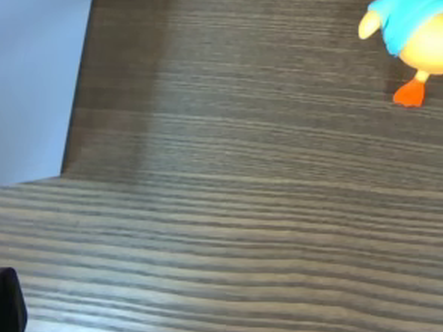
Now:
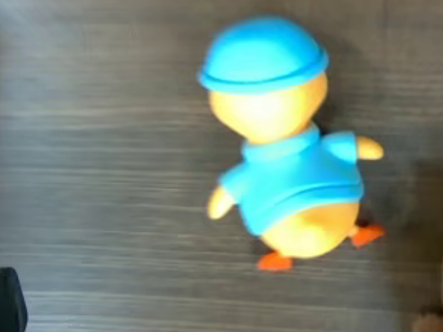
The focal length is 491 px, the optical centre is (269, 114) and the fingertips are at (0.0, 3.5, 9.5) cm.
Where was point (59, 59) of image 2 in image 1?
out of view
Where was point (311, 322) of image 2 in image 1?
[437, 160]
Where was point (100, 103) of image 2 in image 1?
out of view
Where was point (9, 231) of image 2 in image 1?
[185, 64]
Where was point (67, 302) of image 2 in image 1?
[222, 127]
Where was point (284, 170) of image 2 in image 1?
out of view
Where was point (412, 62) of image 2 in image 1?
out of view
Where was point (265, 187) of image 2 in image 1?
[410, 2]
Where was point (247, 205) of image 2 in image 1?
[392, 21]
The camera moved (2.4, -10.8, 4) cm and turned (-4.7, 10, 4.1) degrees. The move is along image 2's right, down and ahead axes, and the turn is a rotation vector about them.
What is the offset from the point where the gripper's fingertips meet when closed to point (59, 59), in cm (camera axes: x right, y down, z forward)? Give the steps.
Same point in image 1: out of view, so can't triangulate
Depth by eye ≈ 23.7 cm
Right of the camera = (x - centre x) * depth / focal length = (59 - 269) * 23.7 / 491 = -10.1 cm
Down from the camera = (y - centre y) * depth / focal length = (59 - 114) * 23.7 / 491 = -2.7 cm
Offset = (right, down, depth) - fingertips = (-10.1, -2.7, 23.7) - (0.0, 3.5, 9.5) = (-10.1, -6.2, 14.2) cm
Between the fingers? no
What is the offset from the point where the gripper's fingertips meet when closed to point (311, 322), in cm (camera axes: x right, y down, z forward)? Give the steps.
Same point in image 1: (437, 160)
Lens distortion: small
Corrected for the turn = (437, 160) rotated by (4.7, -10, -4.1) degrees = (347, 110)
Shift in y = 110 - 322 = -212 px
Pixels from centre = 110 - 114 = -4 px
Depth = (focal length * move down - pixels from centre * move ahead) / shift = (491 * (-10.8) - (-4) * 4) / (-212) = (-5302.8 - (-16)) / (-212) = -5286.8 / (-212) = 24.9 cm
Right of the camera = (x - centre x) * depth / focal length = (311 - 269) * 24.9 / 491 = 2.1 cm
Down from the camera = (y - centre y) * depth / focal length = (322 - 114) * 24.9 / 491 = 10.5 cm
Offset = (right, down, depth) - fingertips = (2.1, 10.5, 24.9) - (0.0, 3.5, 9.5) = (2.1, 7.0, 15.4) cm
Between the fingers? no
